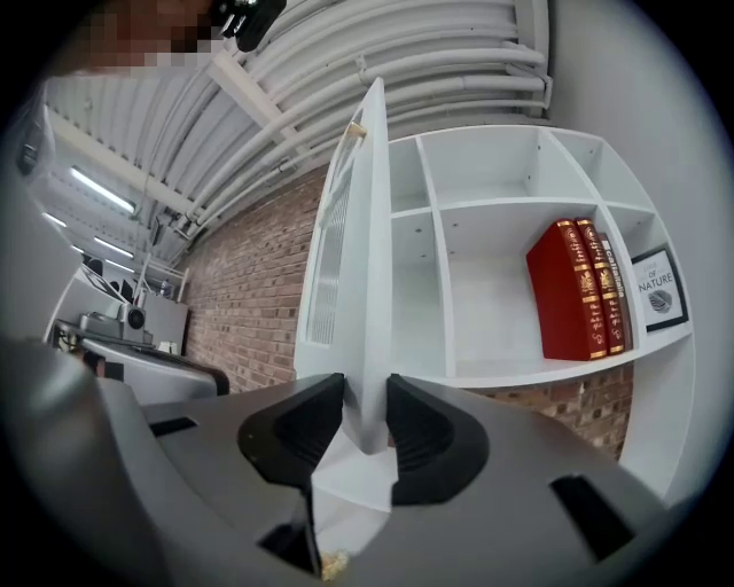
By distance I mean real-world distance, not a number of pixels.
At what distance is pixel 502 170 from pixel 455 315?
0.541m

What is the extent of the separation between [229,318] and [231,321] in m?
0.036

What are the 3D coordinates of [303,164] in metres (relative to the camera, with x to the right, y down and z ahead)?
(-0.505, -0.999, 1.150)

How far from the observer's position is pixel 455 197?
1.831 ft

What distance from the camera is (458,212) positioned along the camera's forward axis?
0.313m

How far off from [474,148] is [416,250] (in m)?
0.400

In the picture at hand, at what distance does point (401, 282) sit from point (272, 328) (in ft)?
2.311

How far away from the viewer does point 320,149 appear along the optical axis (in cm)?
98.4

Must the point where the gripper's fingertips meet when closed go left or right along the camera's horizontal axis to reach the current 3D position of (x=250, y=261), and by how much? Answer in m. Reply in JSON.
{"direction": "left", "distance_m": 0.841}

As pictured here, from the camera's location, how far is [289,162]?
1069 mm

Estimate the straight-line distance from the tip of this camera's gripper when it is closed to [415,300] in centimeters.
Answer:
44.4

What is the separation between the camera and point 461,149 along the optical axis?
1.371 feet

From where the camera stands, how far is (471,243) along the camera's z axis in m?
0.408

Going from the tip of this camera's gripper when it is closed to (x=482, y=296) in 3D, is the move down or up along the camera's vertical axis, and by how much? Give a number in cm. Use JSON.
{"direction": "up", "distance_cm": 3.5}

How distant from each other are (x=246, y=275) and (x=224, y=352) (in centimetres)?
57.3

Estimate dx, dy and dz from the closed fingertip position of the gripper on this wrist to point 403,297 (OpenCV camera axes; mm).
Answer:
(121, -30, 434)

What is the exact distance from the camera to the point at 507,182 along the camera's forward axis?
0.477 meters

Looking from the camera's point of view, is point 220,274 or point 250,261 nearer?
point 250,261

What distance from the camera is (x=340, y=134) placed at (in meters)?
0.944

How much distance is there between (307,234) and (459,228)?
80.7 centimetres

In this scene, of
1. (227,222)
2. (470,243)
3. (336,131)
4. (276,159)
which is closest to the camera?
(470,243)

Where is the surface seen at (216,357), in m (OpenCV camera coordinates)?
(-1.142, 0.507, 1.016)

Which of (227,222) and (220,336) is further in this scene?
(227,222)

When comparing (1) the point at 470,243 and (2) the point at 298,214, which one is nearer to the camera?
(1) the point at 470,243

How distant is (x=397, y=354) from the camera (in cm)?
50.0

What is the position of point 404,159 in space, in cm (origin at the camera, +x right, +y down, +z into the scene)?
(12.4, -43.6, 49.1)

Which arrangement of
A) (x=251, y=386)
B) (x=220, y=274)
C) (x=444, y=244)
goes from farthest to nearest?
(x=220, y=274), (x=251, y=386), (x=444, y=244)
